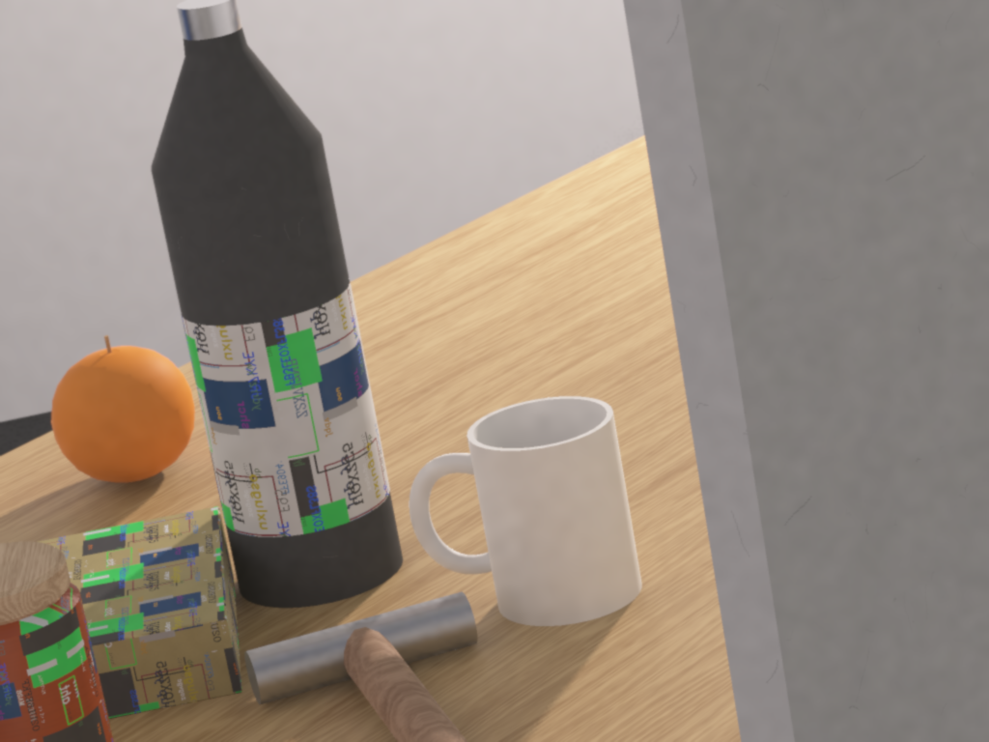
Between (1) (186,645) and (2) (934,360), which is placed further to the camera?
(1) (186,645)

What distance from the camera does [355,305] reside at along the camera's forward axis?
215.2 cm

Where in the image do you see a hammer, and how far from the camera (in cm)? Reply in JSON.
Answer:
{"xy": [374, 664], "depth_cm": 151.4}

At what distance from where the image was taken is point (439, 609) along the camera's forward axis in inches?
61.56

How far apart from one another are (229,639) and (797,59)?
0.709 m

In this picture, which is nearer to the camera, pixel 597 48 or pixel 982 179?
pixel 982 179

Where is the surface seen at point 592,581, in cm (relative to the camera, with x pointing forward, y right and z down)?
(157.7, 4.8, 10.3)

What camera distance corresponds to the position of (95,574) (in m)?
1.643

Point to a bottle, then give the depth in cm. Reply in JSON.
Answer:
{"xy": [270, 326], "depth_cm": 161.3}

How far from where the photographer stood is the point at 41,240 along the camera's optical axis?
181.07 inches

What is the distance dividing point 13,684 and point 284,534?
266 millimetres

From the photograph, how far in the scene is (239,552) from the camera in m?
1.673

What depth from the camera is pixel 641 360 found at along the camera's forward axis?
1.944m

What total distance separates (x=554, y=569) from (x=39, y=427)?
10.218ft

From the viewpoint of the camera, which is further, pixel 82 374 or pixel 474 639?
pixel 82 374

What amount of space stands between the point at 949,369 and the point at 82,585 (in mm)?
733

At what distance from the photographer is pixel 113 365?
1.862 metres

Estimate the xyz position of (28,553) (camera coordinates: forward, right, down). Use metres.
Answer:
(1.443, -0.208, 0.081)

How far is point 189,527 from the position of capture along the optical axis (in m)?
1.686
